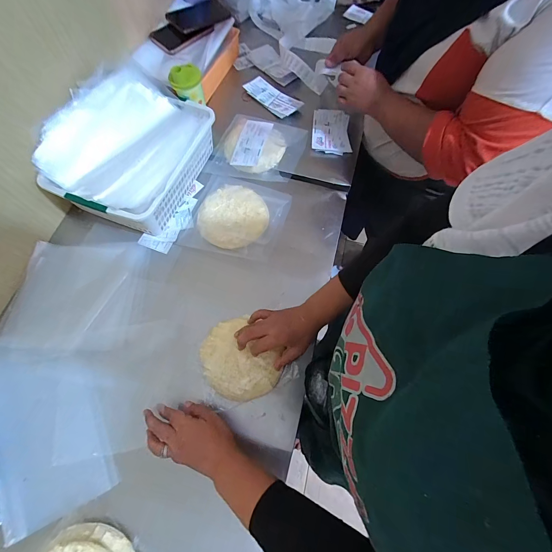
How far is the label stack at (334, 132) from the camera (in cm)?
73.0
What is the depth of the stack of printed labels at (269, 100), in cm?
77.2
